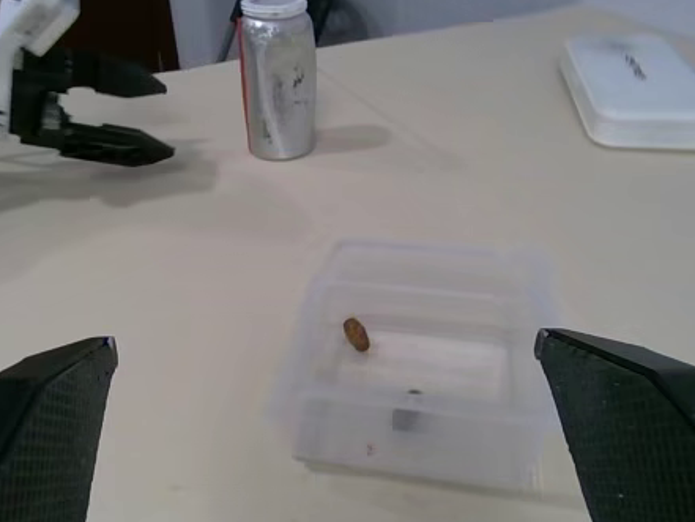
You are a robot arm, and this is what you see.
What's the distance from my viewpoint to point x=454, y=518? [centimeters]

22.7 centimeters

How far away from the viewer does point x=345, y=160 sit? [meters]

0.482 meters

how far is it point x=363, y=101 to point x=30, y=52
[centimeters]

29.7 centimeters

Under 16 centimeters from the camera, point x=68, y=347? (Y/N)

Y

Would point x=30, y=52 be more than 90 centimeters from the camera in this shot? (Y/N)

N

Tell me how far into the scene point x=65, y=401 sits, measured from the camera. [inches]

3.0 inches

